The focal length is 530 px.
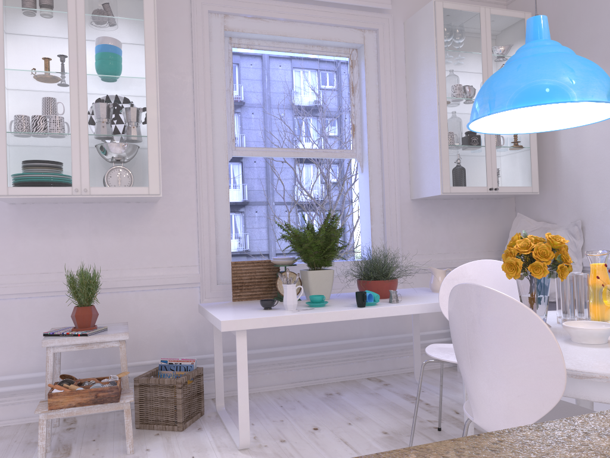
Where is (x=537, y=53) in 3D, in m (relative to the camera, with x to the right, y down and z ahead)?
(0.86, -0.65, 1.96)

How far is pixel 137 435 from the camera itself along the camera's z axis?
2702 mm

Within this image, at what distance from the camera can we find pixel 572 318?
187 cm

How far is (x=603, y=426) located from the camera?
0.36 metres

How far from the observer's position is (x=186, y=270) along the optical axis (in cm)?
333

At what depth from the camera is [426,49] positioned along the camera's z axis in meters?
3.63

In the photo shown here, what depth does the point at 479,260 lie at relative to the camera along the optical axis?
2575 mm

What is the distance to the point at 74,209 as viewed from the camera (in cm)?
313

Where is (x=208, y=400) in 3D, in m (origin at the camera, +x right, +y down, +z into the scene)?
(-0.60, 1.06, 3.26)

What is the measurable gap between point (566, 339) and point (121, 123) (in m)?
2.36

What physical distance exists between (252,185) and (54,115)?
4222 millimetres

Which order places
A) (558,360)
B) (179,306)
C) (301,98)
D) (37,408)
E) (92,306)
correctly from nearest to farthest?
(558,360), (37,408), (92,306), (179,306), (301,98)

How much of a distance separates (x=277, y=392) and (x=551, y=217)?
2313mm

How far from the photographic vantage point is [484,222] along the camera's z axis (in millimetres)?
4087

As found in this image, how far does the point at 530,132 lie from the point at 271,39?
79.2 inches

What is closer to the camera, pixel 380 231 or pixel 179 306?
pixel 179 306

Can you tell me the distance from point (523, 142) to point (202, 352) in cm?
264

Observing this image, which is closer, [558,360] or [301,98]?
[558,360]

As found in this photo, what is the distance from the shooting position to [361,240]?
3965 mm

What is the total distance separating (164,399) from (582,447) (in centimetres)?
272

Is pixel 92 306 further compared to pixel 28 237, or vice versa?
pixel 28 237

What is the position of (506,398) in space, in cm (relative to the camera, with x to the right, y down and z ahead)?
(51, 43, 133)

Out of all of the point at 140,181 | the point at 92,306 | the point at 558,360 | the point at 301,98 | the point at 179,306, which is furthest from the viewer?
the point at 301,98
